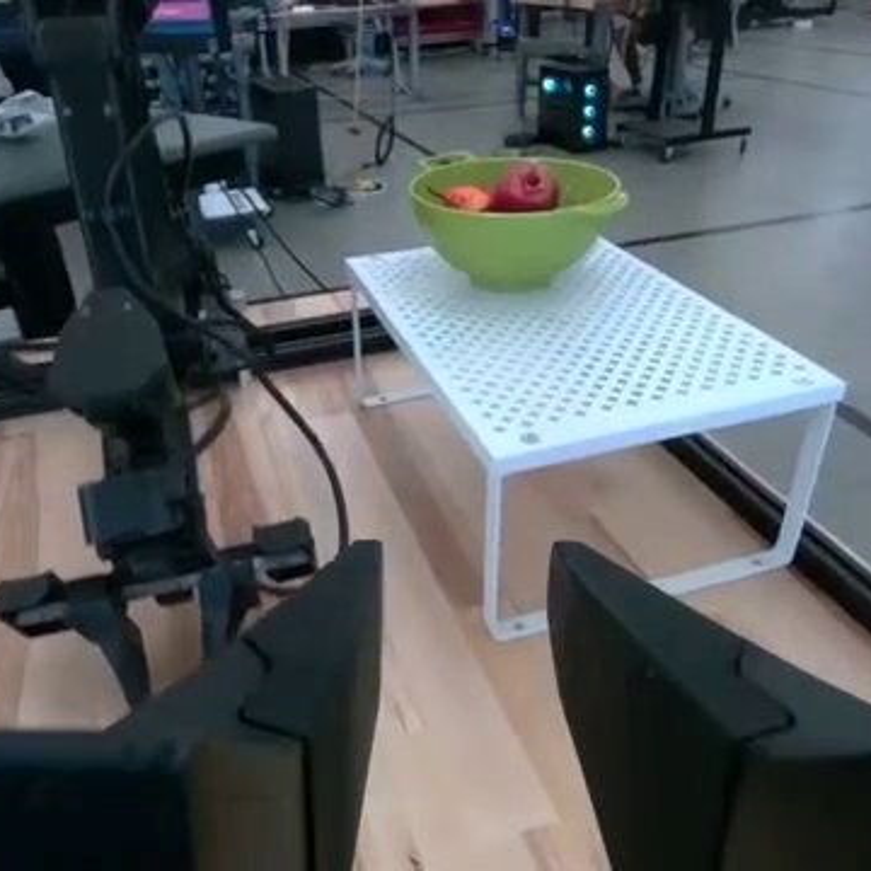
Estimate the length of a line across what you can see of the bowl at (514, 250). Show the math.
Real span ≈ 12.5 cm
Edge pixels: (418, 218), (601, 228)
Span in pixels = √((601 - 418)² + (228 - 218)²) = 183 px
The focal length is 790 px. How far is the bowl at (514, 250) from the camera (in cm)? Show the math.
Depth = focal length · real span / span in pixels = 790 · 12.5 / 183 = 54.0 cm
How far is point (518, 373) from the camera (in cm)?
47.6
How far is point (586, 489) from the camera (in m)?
0.597
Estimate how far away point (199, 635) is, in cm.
49.5
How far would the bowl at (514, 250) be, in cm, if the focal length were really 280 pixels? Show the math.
Depth = focal length · real span / span in pixels = 280 · 12.5 / 183 = 19.1 cm
